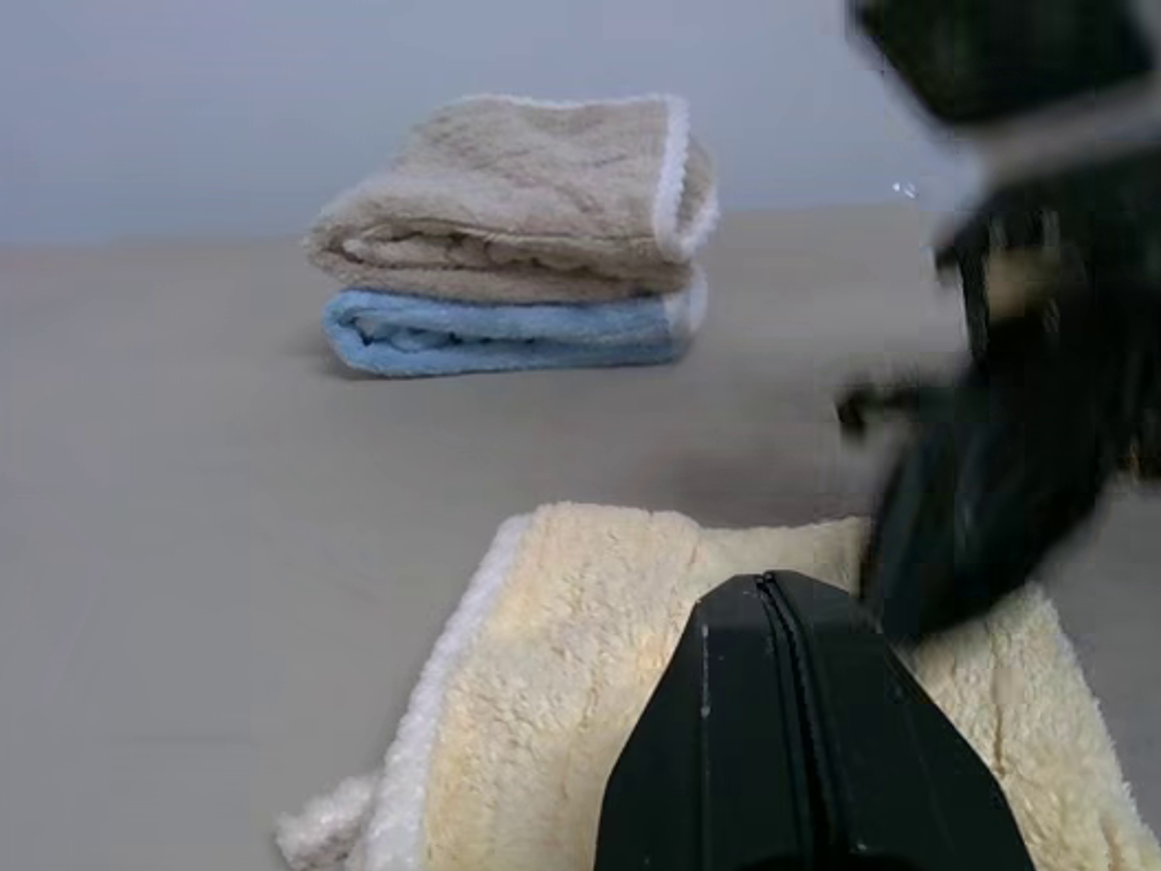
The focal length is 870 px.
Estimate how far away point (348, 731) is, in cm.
18.4
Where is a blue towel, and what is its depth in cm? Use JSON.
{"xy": [392, 335], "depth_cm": 35.6}
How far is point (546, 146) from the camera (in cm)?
35.1
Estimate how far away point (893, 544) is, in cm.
14.5
